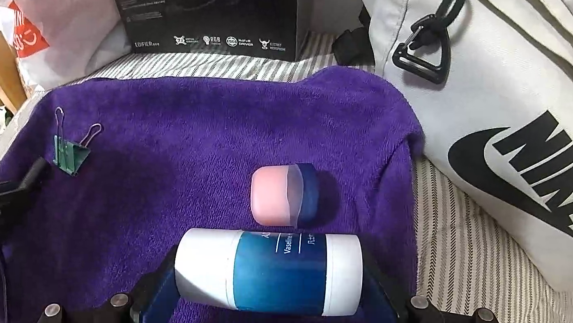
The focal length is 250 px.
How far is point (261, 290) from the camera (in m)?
0.087
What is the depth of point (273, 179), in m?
0.132
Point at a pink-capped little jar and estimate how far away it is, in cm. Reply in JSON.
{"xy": [284, 198], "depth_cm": 12.7}
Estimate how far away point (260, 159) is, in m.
0.160
